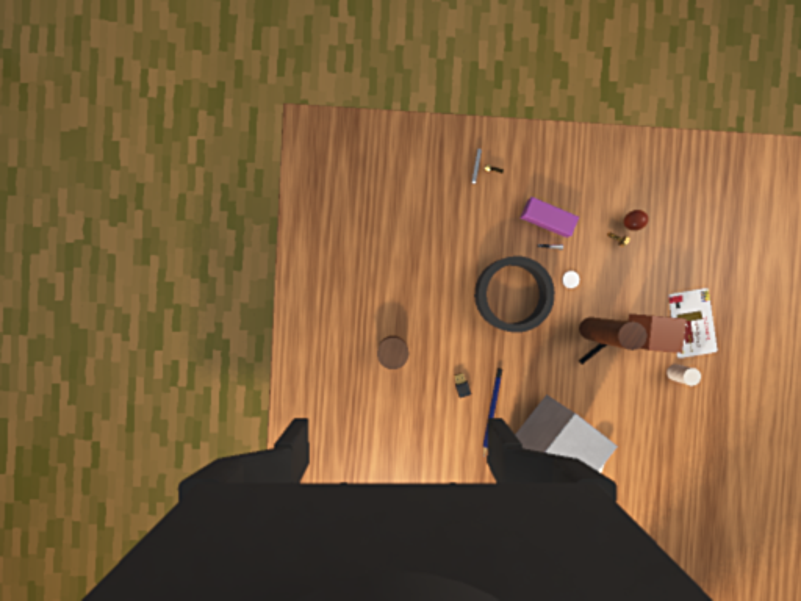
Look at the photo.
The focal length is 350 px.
wrist image vertical delta from the tool axis to the roll of tape at (543, 298) (m): up by 0.055
three-part fingertip move to the coin at (570, 279) (m): right by 0.226; up by 0.079; forward by 0.295
claw tip to the cylinder at (393, 352) distance (m): 0.267
fingertip move to the cylinder at (614, 332) (m): right by 0.241; up by 0.020; forward by 0.221
TCP lateral offset to the pen at (493, 404) (m): right by 0.124
the roll of tape at (543, 298) lateral side vs the fingertips: right
the block at (563, 434) offset from fingertips along pointing direction (m): 0.215
